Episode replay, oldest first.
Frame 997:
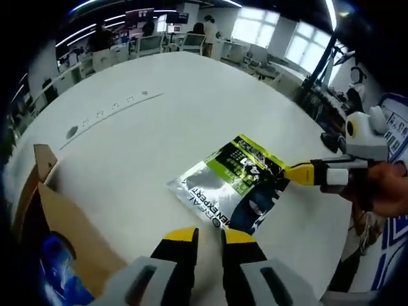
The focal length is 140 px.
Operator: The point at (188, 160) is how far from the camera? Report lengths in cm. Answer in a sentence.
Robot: The estimated depth of the point at (188, 160) from the camera is 19 cm.
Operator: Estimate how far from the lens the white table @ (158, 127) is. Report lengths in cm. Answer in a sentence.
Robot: In this image, the depth of the white table @ (158, 127) is roughly 22 cm.
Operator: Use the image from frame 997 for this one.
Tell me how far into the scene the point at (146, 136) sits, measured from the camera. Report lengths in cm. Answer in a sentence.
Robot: Measured from the camera, the point at (146, 136) is 20 cm away.
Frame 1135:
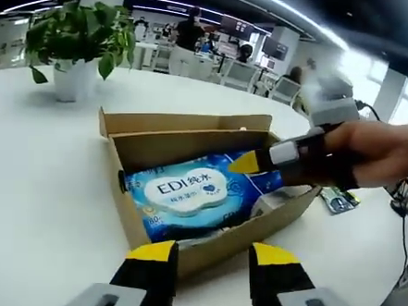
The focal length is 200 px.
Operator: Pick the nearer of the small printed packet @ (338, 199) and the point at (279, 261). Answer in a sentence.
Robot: Of the small printed packet @ (338, 199) and the point at (279, 261), nearest the camera position is the point at (279, 261).
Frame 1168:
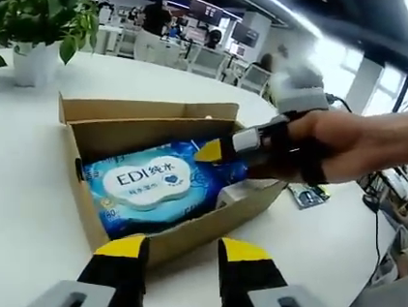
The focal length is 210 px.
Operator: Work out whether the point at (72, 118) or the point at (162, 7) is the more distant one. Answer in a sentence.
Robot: Of the point at (72, 118) and the point at (162, 7), the one sitting further away is the point at (162, 7).
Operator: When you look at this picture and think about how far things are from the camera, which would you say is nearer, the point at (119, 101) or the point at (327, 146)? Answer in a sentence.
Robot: Weighing the point at (119, 101) against the point at (327, 146) for camera distance, the nearer is the point at (327, 146).
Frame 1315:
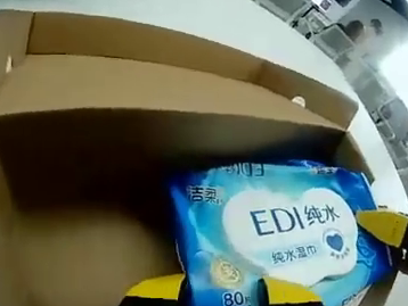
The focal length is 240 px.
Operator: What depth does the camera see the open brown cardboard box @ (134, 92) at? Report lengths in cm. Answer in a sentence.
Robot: Along the camera's viewing axis, the open brown cardboard box @ (134, 92) is 11 cm out.
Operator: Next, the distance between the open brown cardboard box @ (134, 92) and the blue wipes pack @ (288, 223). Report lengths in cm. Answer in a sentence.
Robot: The 3D distance between the open brown cardboard box @ (134, 92) and the blue wipes pack @ (288, 223) comes to 12 cm.
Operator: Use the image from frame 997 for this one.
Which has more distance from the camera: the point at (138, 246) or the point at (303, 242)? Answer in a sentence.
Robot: Looking at the point at (303, 242) and the point at (138, 246), the one further back is the point at (303, 242).
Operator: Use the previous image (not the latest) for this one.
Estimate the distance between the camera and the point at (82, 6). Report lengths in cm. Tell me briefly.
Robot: The depth of the point at (82, 6) is 35 cm.
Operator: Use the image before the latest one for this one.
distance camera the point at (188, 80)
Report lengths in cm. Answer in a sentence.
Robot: The camera is separated from the point at (188, 80) by 90 cm.
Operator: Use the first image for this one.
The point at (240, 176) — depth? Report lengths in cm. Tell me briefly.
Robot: The point at (240, 176) is at a depth of 19 cm.
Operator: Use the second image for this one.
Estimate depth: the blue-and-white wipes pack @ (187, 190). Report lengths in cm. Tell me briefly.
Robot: The blue-and-white wipes pack @ (187, 190) sits 23 cm from the camera.
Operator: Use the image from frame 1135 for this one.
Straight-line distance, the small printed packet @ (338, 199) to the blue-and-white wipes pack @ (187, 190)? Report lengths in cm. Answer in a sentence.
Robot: Going straight from the small printed packet @ (338, 199) to the blue-and-white wipes pack @ (187, 190) covers 38 cm.
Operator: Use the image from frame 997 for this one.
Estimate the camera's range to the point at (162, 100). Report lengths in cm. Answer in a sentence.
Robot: Relative to the camera, the point at (162, 100) sits at a depth of 27 cm.
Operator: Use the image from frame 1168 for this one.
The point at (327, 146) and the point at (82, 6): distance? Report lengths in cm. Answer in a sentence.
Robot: A string stretched from the point at (327, 146) to the point at (82, 6) would measure 60 cm.
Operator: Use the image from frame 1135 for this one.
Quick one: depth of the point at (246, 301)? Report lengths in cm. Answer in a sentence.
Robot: Relative to the camera, the point at (246, 301) sits at a depth of 17 cm.
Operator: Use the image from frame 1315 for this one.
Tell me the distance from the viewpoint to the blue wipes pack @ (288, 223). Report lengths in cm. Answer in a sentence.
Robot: From the lens, the blue wipes pack @ (288, 223) is about 14 cm away.
